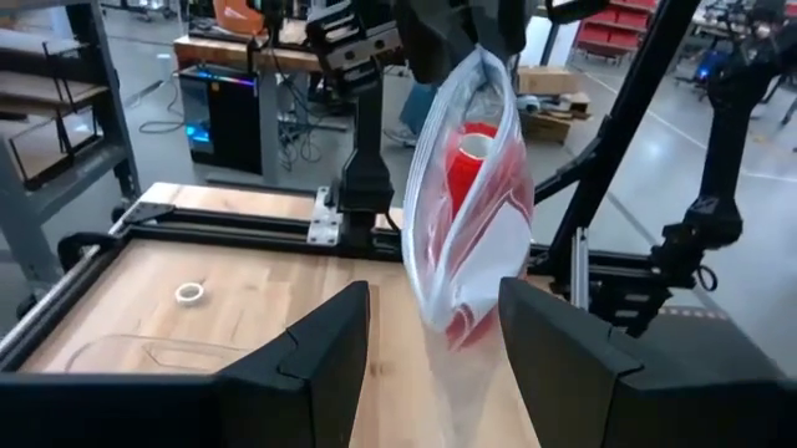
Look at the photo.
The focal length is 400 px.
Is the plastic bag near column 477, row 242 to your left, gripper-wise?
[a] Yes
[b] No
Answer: [b] No
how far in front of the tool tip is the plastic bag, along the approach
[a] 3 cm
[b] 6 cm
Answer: [a] 3 cm
